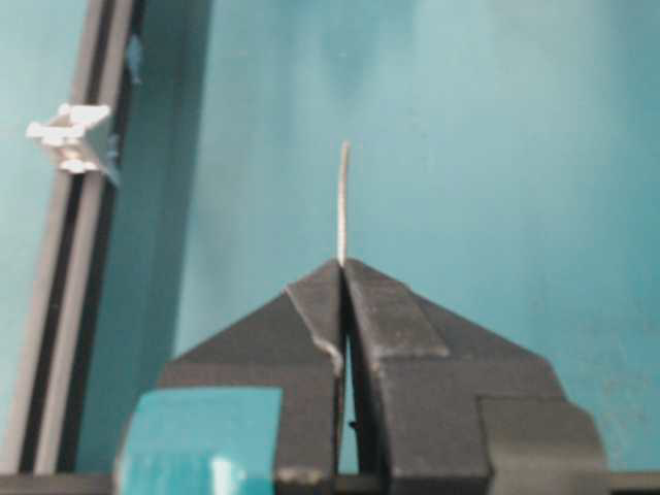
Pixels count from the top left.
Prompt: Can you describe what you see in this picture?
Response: My dark gripper jaws are closed around a thin, pale strand that sticks up between their tips, over a blue-green surface with a metal rail and a small silvery piece on the left.

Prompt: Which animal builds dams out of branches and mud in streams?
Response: Beavers build dams out of branches and mud.

Prompt: how far away is the point at [529, 245] from the camera in this shot
Answer in centimetres.
Response: 30.0cm.

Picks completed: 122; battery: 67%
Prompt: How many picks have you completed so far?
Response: I have completed 122 picks.

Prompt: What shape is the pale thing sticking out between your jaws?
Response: Thin and slightly curved

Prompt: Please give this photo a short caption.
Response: A robot gripper pinches a thin strand above a teal surface.

